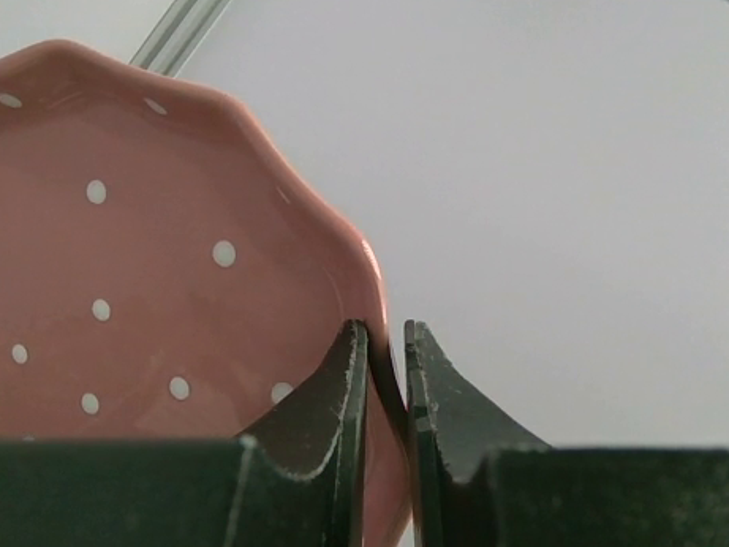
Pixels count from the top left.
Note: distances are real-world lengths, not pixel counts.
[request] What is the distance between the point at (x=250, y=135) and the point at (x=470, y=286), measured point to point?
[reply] 463 millimeters
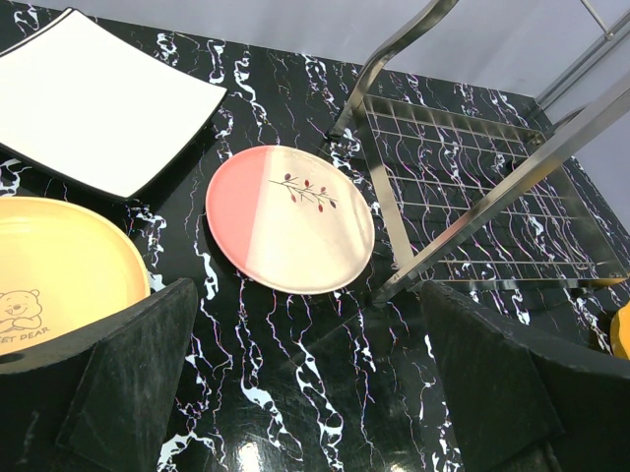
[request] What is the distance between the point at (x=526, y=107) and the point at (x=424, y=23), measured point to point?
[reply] 628 millimeters
